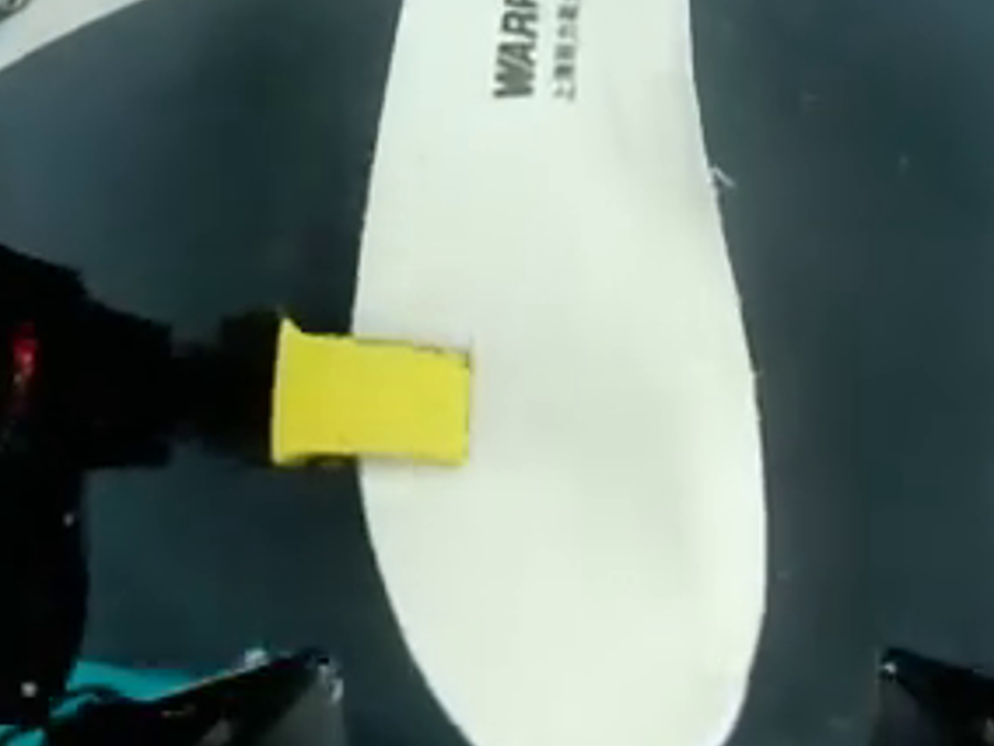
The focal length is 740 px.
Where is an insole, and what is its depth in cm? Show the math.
Location: (575, 579)
Opposite edges: (355, 321), (735, 297)
Size in pixels = sqrt((735 - 355)^2 + (321 - 297)^2) = 381 px
Actual size: about 7.9 cm
Depth = focal length * actual size / size in pixels = 740 * 7.9 / 381 = 15.3 cm
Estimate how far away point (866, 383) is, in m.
0.289
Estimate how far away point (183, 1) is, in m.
0.305
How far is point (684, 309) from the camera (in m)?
0.151
